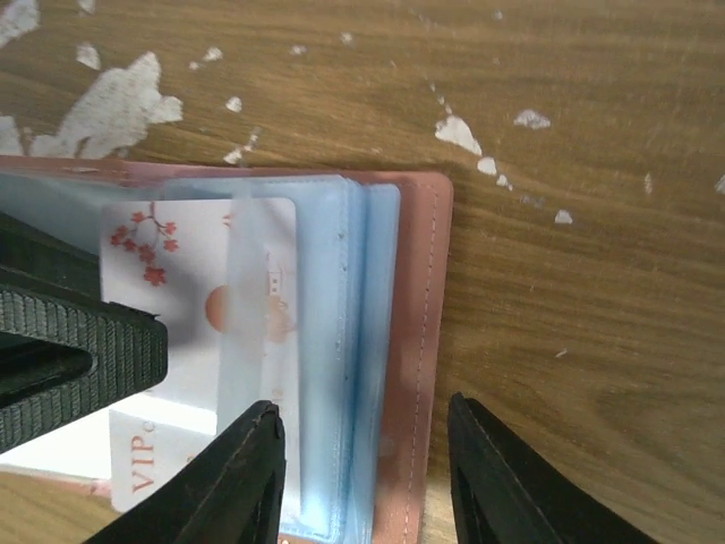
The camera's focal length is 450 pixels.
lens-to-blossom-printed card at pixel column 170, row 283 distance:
117 mm
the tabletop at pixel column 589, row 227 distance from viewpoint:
111 mm
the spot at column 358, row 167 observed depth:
125 mm
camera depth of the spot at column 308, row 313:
112 mm
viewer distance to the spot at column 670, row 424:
106 mm
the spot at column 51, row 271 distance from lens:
122 mm
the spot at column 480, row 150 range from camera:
117 mm
